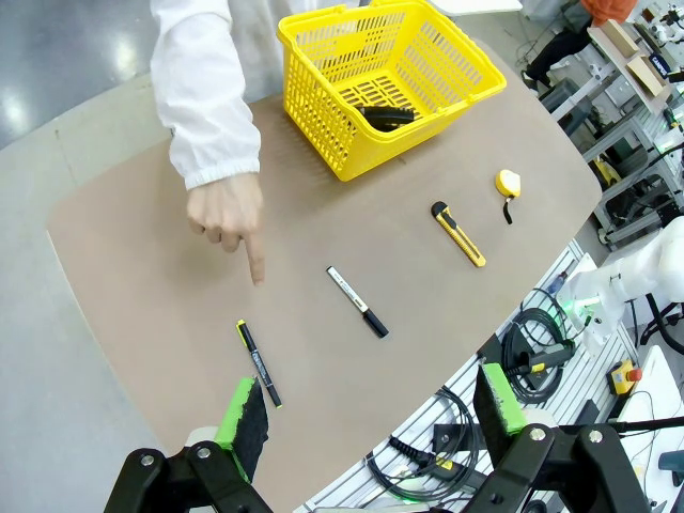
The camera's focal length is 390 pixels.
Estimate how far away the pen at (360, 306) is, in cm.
59.8
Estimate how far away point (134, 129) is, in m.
1.490
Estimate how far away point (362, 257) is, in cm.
62.6
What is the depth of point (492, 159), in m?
0.796
